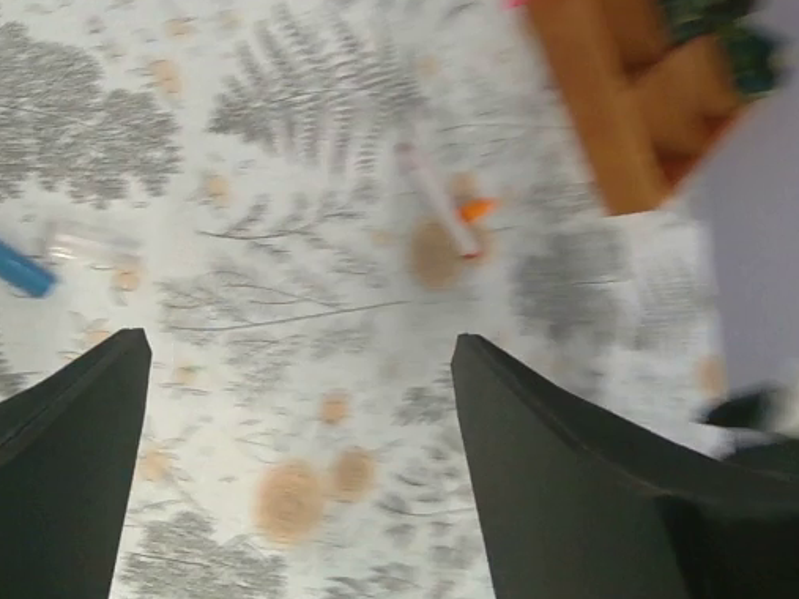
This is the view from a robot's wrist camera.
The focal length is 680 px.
Measured from the fingertips, the blue cap at <16, 265> is 17 centimetres away.
